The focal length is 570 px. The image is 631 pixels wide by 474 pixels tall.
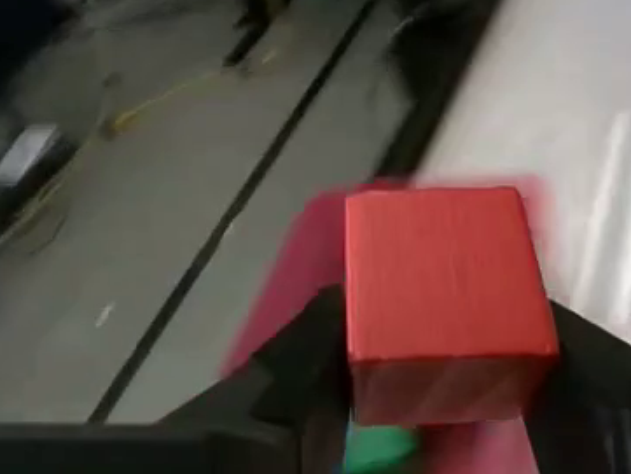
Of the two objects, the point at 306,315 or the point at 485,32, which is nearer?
the point at 306,315

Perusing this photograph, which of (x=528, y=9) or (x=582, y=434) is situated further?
(x=528, y=9)

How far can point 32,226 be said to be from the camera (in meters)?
2.629

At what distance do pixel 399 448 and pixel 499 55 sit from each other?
1.030 ft

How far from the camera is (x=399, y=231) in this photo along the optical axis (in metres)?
0.089

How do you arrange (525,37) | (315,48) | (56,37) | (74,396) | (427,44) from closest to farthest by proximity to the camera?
(525,37) < (427,44) < (74,396) < (315,48) < (56,37)

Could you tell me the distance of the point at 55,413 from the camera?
1.737 meters

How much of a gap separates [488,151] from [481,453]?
0.196 meters

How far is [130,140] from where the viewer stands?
8.979 ft

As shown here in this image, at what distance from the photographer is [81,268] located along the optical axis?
7.216 ft

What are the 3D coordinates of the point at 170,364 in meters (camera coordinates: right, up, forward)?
(-0.406, -0.361, 1.650)

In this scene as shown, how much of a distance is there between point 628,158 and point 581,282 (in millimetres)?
86

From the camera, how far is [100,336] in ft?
6.157

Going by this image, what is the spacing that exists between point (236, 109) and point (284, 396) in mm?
2470

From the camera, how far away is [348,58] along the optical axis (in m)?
2.288

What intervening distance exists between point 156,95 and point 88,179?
22.44 inches

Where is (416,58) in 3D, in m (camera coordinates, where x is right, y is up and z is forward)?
(0.084, 0.147, 0.456)

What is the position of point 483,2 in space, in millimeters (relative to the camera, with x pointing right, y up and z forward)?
(140, 195, 455)

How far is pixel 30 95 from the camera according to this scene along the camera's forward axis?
3.854 m

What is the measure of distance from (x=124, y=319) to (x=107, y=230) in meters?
0.563

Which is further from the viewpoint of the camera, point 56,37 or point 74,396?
point 56,37

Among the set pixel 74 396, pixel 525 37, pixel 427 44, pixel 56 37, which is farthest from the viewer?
pixel 56 37

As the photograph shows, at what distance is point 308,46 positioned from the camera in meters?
2.521
